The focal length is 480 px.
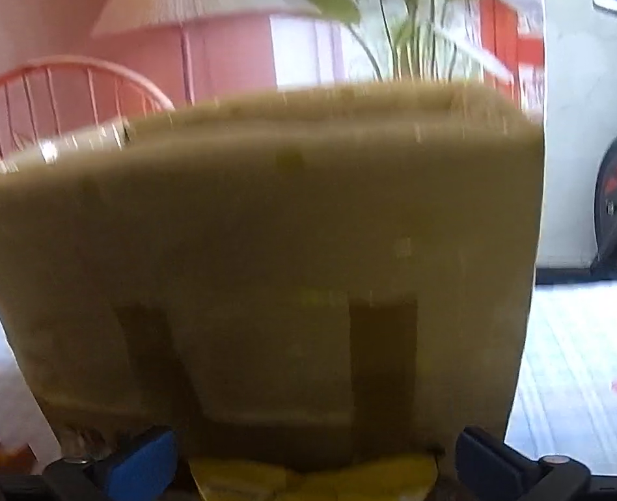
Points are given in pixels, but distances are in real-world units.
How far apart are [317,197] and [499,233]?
68mm

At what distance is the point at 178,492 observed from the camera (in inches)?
10.93

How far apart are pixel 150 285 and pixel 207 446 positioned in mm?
99

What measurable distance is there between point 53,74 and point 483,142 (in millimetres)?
563

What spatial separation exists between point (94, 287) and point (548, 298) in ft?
1.40

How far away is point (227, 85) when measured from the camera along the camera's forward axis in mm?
575

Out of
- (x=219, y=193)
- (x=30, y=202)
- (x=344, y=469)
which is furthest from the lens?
(x=344, y=469)

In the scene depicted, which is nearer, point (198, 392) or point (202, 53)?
point (198, 392)

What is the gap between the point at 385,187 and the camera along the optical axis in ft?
0.56

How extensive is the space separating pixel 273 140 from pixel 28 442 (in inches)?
12.93

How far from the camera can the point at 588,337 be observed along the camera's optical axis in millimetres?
386

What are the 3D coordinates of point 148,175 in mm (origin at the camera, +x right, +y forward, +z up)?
(-63, 184, 31)

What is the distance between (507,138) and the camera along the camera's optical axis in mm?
157

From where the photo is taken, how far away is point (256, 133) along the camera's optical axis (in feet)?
0.57

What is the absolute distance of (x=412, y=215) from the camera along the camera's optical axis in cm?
17.2

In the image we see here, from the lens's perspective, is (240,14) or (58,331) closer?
(58,331)

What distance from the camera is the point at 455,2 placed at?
0.56m

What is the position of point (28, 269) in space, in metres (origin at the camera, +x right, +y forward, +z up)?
(-0.143, 0.220, -0.006)

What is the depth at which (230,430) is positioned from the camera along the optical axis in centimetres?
23.5

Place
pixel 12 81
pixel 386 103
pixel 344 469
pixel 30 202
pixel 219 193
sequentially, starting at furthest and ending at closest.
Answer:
pixel 12 81
pixel 386 103
pixel 344 469
pixel 30 202
pixel 219 193

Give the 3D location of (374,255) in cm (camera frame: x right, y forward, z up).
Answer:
(2.5, 18.2, -0.2)

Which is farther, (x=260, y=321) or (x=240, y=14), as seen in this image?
(x=240, y=14)

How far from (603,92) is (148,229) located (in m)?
1.64
